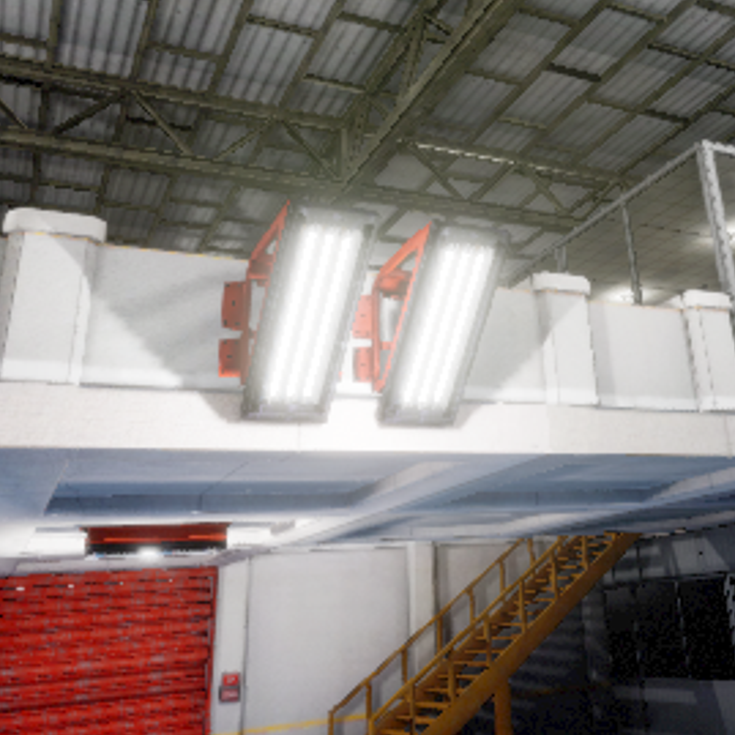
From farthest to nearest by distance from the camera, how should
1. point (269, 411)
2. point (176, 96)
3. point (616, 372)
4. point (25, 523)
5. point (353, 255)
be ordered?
1. point (176, 96)
2. point (25, 523)
3. point (616, 372)
4. point (269, 411)
5. point (353, 255)

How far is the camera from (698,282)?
1313cm

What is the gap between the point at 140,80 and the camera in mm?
11339

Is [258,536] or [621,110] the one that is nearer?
[621,110]

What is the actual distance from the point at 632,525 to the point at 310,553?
6381 mm

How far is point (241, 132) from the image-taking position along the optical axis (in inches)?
498

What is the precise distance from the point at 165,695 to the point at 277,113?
35.0 ft

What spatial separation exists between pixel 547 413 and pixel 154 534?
6.25 meters

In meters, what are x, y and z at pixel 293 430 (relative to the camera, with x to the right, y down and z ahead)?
(-0.47, 0.39, 6.55)

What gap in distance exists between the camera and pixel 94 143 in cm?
1096

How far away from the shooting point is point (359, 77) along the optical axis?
11.2 meters

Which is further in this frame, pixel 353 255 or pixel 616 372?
pixel 616 372

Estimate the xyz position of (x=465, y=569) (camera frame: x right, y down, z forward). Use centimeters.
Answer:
(223, 414, 1959)

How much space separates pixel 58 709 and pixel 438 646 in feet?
22.1

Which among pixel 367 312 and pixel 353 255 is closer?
pixel 353 255

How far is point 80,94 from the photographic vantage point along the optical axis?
11.6 metres

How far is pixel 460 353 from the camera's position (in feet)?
21.6

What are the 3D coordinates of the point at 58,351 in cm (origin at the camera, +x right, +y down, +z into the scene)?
(-194, -17, 612)

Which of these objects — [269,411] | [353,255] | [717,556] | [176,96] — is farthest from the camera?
[717,556]

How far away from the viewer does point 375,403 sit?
6811 mm

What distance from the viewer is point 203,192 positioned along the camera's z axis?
47.8ft

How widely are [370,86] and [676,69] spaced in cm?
415

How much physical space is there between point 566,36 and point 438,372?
5.74 meters
